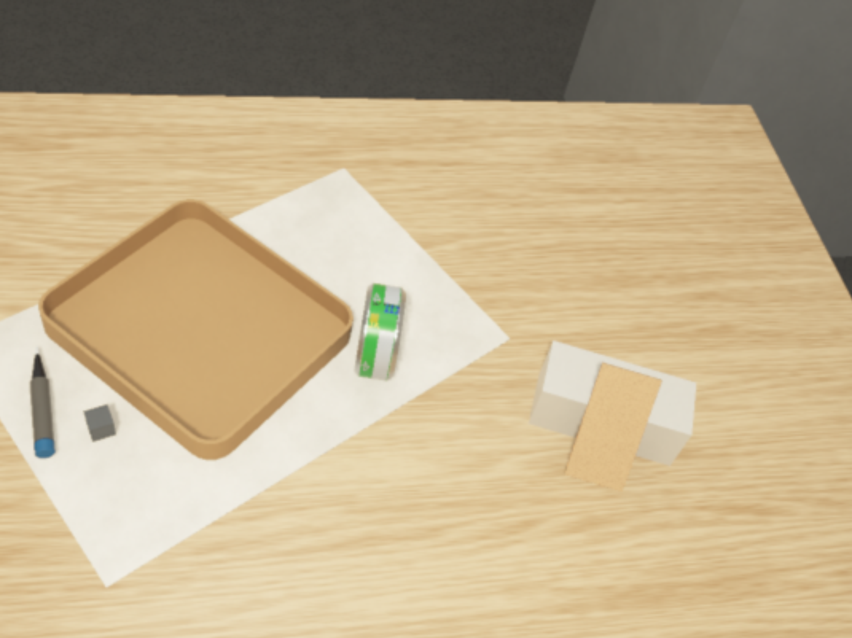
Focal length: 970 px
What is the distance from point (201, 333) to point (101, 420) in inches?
5.0 in
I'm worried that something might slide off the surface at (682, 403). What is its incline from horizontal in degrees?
0 degrees
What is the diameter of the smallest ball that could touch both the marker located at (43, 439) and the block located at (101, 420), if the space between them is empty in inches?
1.0 in
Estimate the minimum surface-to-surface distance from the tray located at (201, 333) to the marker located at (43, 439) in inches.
0.6 in
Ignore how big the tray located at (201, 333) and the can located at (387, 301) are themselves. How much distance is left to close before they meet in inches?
0.3 in
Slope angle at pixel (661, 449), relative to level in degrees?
90 degrees
